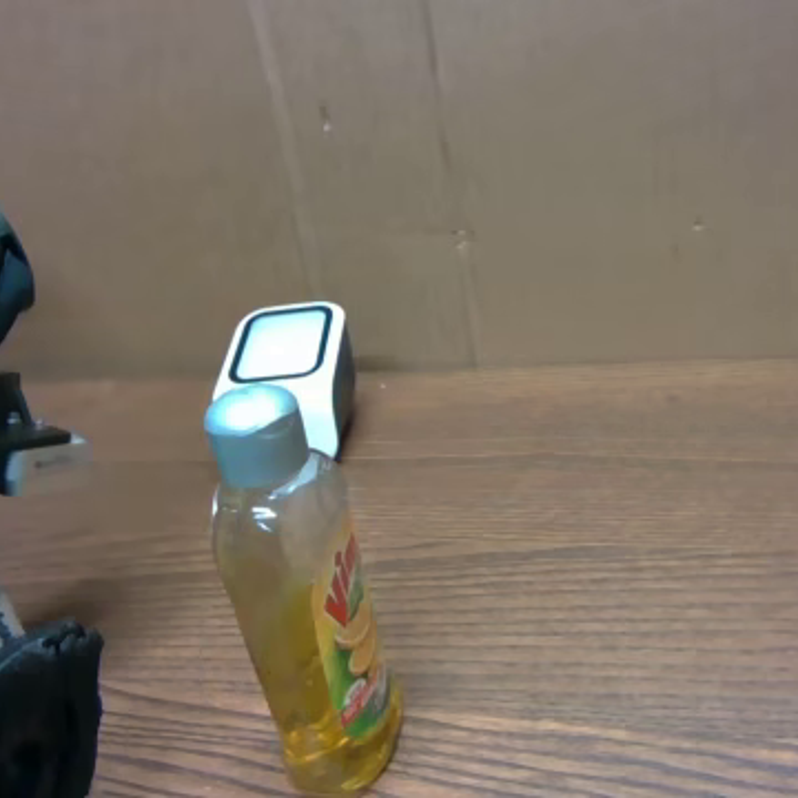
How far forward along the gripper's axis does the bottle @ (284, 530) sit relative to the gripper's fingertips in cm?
12.9

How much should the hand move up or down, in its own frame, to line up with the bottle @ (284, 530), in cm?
7.1 down

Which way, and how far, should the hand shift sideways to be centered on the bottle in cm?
6.5 to the left

